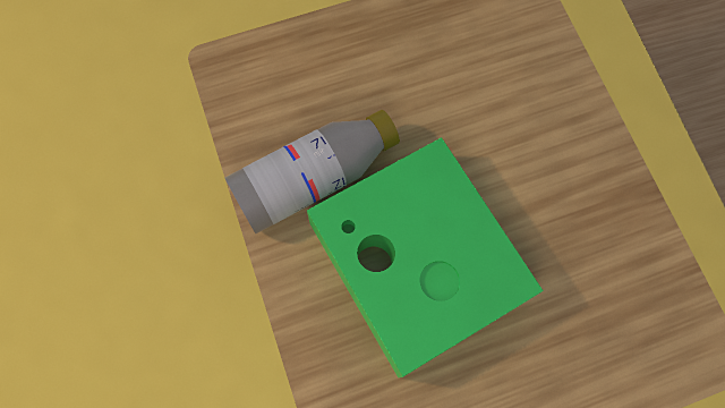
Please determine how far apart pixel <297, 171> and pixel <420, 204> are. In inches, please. 3.7 in
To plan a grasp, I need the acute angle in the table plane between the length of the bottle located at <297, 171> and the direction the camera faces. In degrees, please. 55°
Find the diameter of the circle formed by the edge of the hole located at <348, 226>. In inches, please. 0.4 in
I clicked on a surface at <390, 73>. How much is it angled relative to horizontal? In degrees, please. 0°
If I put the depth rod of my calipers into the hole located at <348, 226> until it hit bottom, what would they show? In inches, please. 0.5 in
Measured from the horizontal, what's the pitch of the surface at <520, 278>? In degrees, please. 0°
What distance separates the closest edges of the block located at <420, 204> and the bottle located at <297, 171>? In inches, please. 0.3 in
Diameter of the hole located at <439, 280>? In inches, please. 1.1 in
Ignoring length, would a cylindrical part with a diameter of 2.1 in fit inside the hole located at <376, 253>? No
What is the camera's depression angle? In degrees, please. 73°
